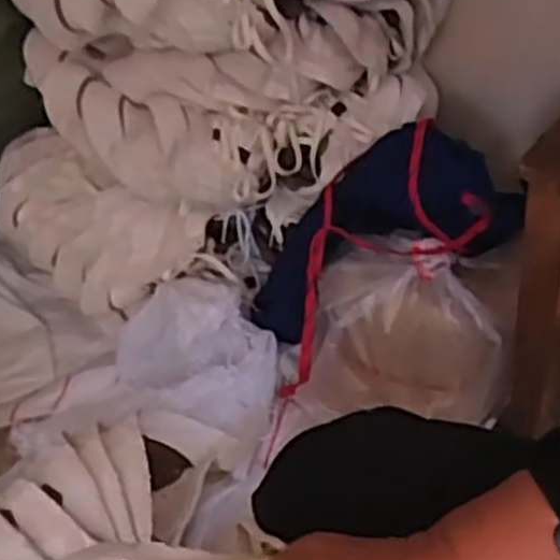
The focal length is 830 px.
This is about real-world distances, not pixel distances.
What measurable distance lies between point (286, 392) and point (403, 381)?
16.7 centimetres

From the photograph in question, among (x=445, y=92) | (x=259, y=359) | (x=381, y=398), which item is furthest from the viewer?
(x=445, y=92)

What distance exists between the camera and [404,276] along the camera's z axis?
34.39 inches

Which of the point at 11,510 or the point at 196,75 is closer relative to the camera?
the point at 11,510

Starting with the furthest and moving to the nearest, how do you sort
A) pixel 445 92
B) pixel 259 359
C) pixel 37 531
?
pixel 445 92
pixel 259 359
pixel 37 531

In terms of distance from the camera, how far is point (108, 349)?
3.781 ft

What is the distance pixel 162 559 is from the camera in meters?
0.468

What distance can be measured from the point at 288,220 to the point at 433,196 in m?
0.256

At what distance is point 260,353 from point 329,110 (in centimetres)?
29.5

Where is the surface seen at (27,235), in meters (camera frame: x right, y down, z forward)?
(-0.306, -0.052, 1.095)

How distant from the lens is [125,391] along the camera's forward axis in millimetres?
1074

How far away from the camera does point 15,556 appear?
769 mm

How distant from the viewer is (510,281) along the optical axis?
0.854 metres

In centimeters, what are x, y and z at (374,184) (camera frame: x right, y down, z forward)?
(10.3, -10.1, 89.3)

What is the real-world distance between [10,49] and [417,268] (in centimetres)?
55.4

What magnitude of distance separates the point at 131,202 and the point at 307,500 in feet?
1.982

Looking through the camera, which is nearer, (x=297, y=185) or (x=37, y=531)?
(x=37, y=531)

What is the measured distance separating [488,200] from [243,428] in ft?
1.288

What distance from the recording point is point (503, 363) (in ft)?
2.785

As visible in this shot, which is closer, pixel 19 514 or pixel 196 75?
pixel 19 514

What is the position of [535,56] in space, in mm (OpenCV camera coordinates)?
(328, -286, 1049)

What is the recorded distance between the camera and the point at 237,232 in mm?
1071

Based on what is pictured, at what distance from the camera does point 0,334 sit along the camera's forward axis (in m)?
1.187
